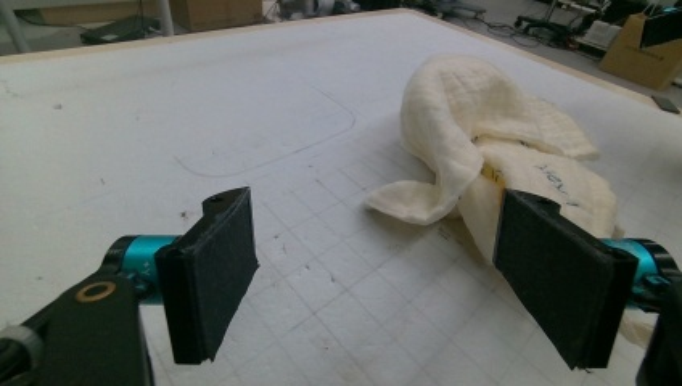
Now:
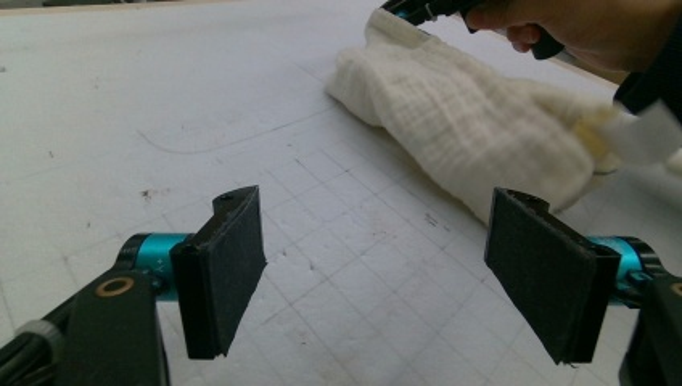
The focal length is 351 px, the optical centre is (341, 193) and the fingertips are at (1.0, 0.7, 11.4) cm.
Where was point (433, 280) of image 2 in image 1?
[446, 291]
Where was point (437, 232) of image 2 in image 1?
[449, 245]
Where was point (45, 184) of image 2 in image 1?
[99, 208]
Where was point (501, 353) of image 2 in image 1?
[510, 358]
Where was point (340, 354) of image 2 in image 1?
[359, 358]
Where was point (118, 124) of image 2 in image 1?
[157, 152]
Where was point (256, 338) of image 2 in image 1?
[284, 344]
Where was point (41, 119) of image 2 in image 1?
[92, 150]
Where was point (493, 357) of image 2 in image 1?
[503, 363]
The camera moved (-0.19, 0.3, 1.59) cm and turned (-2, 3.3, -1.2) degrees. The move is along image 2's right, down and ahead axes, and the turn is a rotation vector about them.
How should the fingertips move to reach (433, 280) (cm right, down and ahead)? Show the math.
In image 1: (446, 291)
Lens distortion: small, but the point shifts too little to triangulate reliably
Depth ≈ 16.3 cm
Right of the camera = (x - centre x) × depth / focal length = (433 - 341) × 16.3 / 351 = 4.3 cm
Down from the camera = (y - centre y) × depth / focal length = (280 - 193) × 16.3 / 351 = 4.0 cm
Offset = (right, down, depth) - fingertips = (4.3, 4.0, 16.3) - (1.0, 0.7, 11.4) = (3.3, 3.3, 4.9) cm
Would the fingertips close on that exact spot? no
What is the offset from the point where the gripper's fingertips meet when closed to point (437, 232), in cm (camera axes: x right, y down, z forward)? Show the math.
In image 1: (449, 245)
Lens distortion: small
With the camera's turn undone = (449, 245) rotated by (2, -3.3, 1.2) degrees = (426, 234)
Parallax in x = 426 - 437 = -11 px
Pixels from centre = 426 - 341 = 85 px
Depth = (focal length × move right - pixels from centre × move ahead) / parallax = (351 × (-0.19) - 85 × 1.59) / (-11) = (-66.69 - 135.15) / (-11) = -201.84 / (-11) = 18.3 cm
Right of the camera = (x - centre x) × depth / focal length = (437 - 341) × 18.3 / 351 = 5.0 cm
Down from the camera = (y - centre y) × depth / focal length = (232 - 193) × 18.3 / 351 = 2.0 cm
Offset = (right, down, depth) - fingertips = (5.0, 2.0, 18.3) - (1.0, 0.7, 11.4) = (4.0, 1.3, 6.9) cm
Would the fingertips close on that exact spot? no
